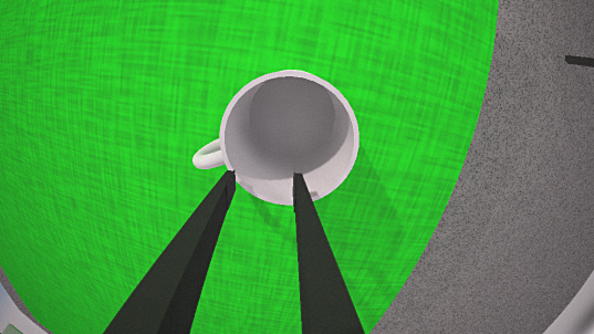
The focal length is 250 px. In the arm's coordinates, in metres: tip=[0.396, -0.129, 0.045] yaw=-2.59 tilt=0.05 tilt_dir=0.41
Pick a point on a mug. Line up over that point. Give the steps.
Mug: at (285, 136)
Spot straight below the gripper: (275, 140)
Gap right in the image ≈ 0.008 m
Gap up in the image ≈ 0.004 m
Image right, in the arm's axes = (cos(yaw), sin(yaw)) = (cos(-2.59), sin(-2.59)) = (-0.852, -0.524)
Image up, in the arm's axes = (-sin(yaw), cos(yaw)) = (0.524, -0.852)
Move = gap right · image right + gap up · image up = 0.008 · (-0.852, -0.524) + 0.004 · (0.524, -0.852) = (-0.005, -0.008) m
Goal = tip + move = (0.396, -0.129) + (-0.005, -0.008) = (0.391, -0.137) m
Length of the move = √((-0.005)² + (-0.008)²) = 0.009 m
Lined up to begin with (within 0.02 m)? 0.009 < 0.02, so yes
